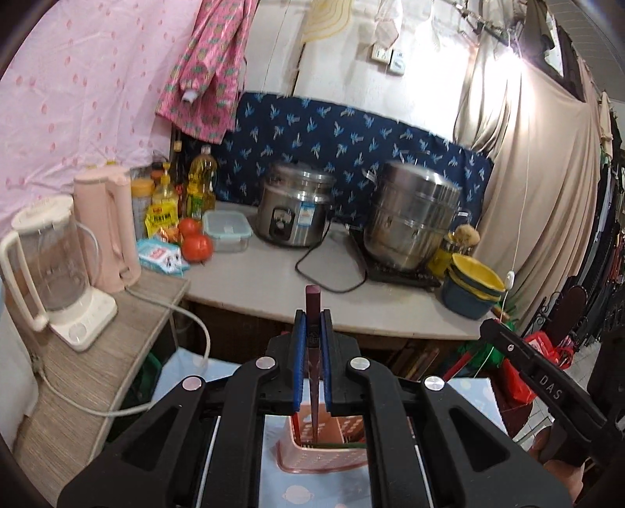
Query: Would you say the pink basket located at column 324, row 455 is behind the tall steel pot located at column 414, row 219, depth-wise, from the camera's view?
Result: no
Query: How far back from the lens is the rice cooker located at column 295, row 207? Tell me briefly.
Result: Around 0.722 m.
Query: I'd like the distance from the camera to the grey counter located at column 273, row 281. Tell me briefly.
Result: I'd say 0.626 m.
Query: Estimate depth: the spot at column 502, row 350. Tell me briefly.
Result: Roughly 0.134 m.
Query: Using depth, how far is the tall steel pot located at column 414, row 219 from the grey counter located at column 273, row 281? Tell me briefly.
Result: They're about 0.436 m apart.
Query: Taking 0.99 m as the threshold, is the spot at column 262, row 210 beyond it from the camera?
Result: no
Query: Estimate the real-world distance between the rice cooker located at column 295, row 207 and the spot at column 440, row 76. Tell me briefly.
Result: That's roughly 1.003 m.
